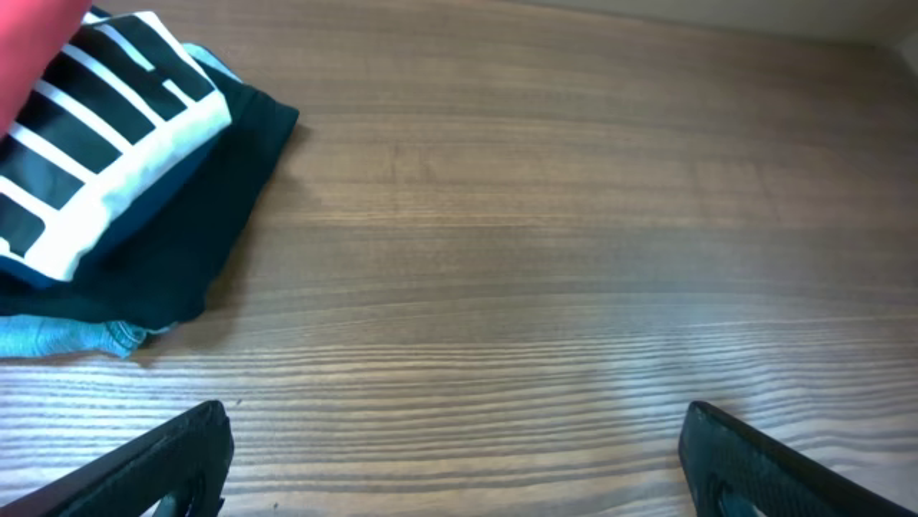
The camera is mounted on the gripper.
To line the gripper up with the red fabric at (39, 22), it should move 225 millimeters left and 78 millimeters up.
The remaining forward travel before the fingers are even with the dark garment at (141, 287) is 204 millimeters.
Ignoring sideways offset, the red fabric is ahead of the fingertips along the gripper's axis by 208 millimeters.
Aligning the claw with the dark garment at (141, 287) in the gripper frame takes 218 millimeters left and 84 millimeters down.
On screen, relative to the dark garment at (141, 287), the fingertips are lower.
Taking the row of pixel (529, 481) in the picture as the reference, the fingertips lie above it.
